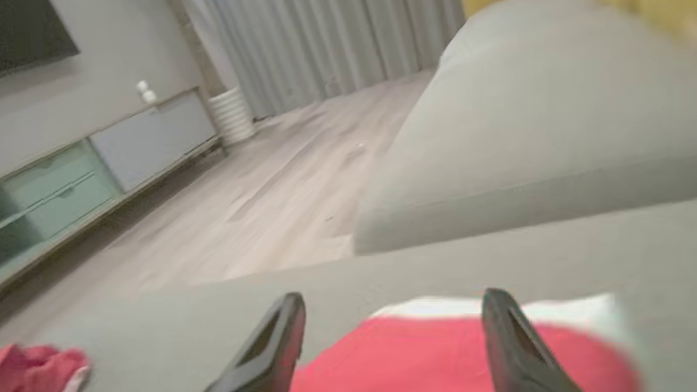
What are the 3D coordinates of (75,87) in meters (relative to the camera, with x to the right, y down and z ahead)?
(-1.559, -0.610, 2.767)

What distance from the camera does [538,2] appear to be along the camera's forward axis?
188.1 centimetres

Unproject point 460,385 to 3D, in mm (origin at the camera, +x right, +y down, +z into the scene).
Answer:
(43, 72, 157)

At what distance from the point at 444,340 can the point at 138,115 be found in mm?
2741

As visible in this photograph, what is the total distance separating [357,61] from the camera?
3.804 metres

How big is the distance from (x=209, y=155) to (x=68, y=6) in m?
1.170

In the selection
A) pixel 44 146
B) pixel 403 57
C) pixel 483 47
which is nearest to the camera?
pixel 483 47

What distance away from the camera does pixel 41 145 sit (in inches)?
98.27

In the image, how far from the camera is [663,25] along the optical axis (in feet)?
3.324

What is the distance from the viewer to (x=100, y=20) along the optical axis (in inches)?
119.30

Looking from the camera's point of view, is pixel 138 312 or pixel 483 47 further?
pixel 483 47

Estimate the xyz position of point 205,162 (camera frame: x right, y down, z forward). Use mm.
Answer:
(-992, -217, 3264)

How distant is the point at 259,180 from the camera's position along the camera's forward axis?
7.700ft

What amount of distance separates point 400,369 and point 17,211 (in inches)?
89.60

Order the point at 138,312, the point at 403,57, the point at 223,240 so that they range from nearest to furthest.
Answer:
the point at 138,312
the point at 223,240
the point at 403,57

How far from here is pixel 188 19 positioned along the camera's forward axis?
3.401 m

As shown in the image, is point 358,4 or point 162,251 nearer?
point 162,251

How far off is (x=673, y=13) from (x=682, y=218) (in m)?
0.879

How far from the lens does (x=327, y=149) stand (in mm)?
2413

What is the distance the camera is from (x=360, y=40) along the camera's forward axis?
12.242 feet

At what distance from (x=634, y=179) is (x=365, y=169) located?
1.455m

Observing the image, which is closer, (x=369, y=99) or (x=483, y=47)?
(x=483, y=47)

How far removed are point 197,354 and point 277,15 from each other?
3.860 meters
